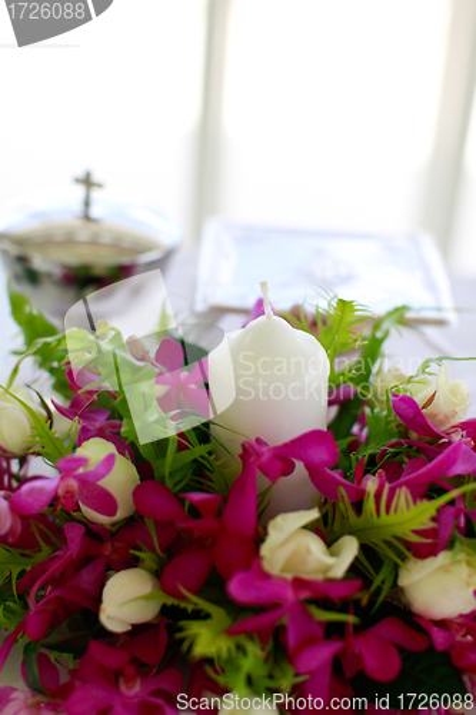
What's the depth to the white rose at (305, 549)? Use a full sentence.
In this image, the depth of the white rose at (305, 549) is roughly 48.3 cm.

dist the white pillar candle at (269, 395) to the white rose at (305, 549)? Use a full sentence.
The real-world distance between the white pillar candle at (269, 395) and the white rose at (305, 549) is approximately 9.5 cm.

Please estimate how far the purple orchid flower at (279, 598) lies from point (233, 455). Use a full sentence.
Taking depth into account, the purple orchid flower at (279, 598) and point (233, 455) are 11.2 cm apart.

In terms of distance from the camera, does the purple orchid flower at (279, 598) exceed point (217, 373)? Return a boolean.
false

Please tell me the depth of the white pillar candle as seen from the camera. Use a full sentence.
The estimated depth of the white pillar candle from the camera is 54.2 cm.

What's the depth to point (233, 455)? Use a full sentence.
The camera is separated from point (233, 455) by 55.8 cm.

For point (196, 335) and point (206, 406), whose distance to the camera is larger? Use a full sentence.
Ranking point (196, 335) and point (206, 406) by depth, the farther comes out as point (196, 335).

